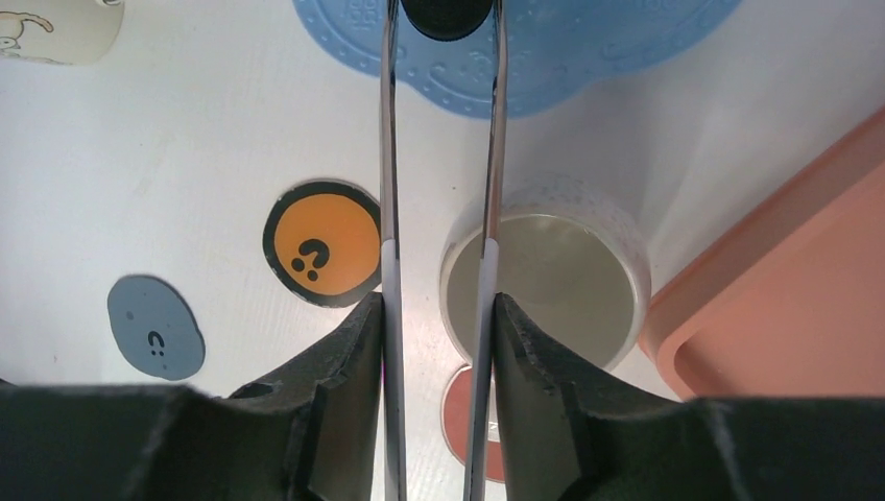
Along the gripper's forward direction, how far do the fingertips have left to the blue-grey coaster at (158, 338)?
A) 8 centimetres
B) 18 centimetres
A
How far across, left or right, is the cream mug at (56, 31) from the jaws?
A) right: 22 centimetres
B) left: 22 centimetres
B
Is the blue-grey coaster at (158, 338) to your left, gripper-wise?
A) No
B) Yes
B
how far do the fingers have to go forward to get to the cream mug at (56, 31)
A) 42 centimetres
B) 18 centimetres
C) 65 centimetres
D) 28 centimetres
B
